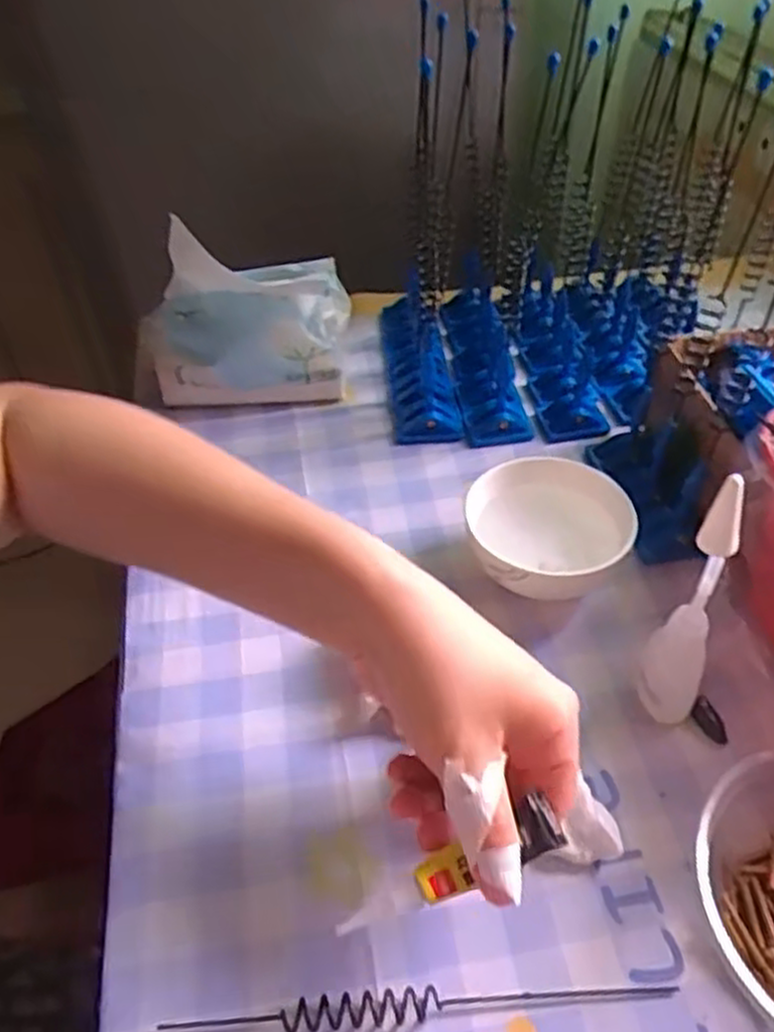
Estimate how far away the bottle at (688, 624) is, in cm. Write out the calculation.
Edge pixels: (729, 475), (662, 723)
Real size ≈ 11.0 cm
Size in pixels = √((729 − 662)² + (723 − 475)²) = 257 px
Focal length ≈ 770 px
Depth = focal length × real size / size in pixels = 770 × 11.0 / 257 = 33.0 cm
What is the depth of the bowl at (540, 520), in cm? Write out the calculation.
Edge pixels: (465, 527), (638, 527)
Real size ≈ 9.6 cm
Size in pixels = 638 − 465 = 173 px
Depth = focal length × real size / size in pixels = 770 × 9.6 / 173 = 42.7 cm
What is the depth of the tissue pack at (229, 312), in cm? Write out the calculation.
Edge pixels: (140, 325), (348, 325)
Real size ≈ 14.8 cm
Size in pixels = 348 − 140 = 208 px
Depth = focal length × real size / size in pixels = 770 × 14.8 / 208 = 54.8 cm
